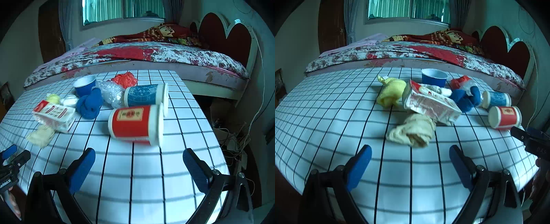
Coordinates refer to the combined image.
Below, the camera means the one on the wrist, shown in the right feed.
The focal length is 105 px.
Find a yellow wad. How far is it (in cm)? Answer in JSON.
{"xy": [392, 91], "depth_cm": 22.4}
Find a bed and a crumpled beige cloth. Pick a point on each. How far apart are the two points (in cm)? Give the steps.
Bed: pixel (412, 50), depth ~ 46.7 cm
Crumpled beige cloth: pixel (412, 132), depth ~ 14.1 cm
Difference in the image plane ~ 37.0 cm
Depth difference = 46.7 - 14.1 = 32.6 cm
Distance = sqrt(difference in the image plane**2 + depth difference**2) = sqrt(37.0**2 + 32.6**2) = 49.3 cm
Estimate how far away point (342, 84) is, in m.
0.329
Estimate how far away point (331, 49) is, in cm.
140.8
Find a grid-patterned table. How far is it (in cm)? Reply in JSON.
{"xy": [326, 107], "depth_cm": 22.9}
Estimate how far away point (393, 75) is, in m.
0.380
